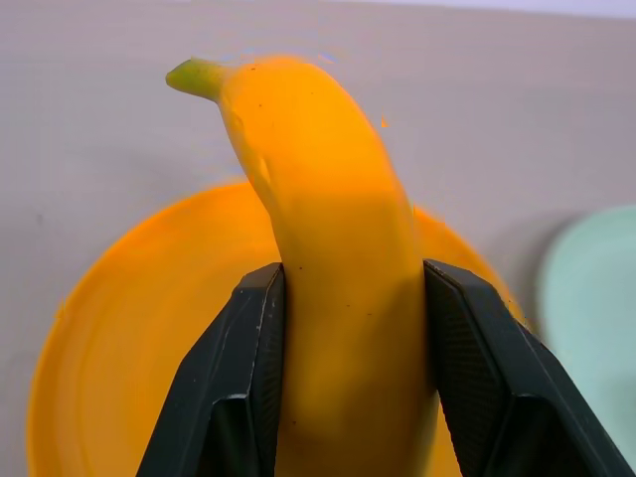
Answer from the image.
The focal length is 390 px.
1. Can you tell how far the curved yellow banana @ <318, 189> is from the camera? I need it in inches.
Around 3.4 inches.
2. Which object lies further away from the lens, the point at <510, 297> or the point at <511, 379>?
Farther: the point at <510, 297>
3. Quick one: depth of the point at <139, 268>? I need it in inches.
Depth: 7.4 inches.
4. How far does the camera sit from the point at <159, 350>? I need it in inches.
About 6.9 inches.
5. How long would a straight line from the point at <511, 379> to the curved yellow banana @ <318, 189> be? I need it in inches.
2.0 inches or so.
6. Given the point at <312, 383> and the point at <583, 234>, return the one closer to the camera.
Should be the point at <312, 383>.
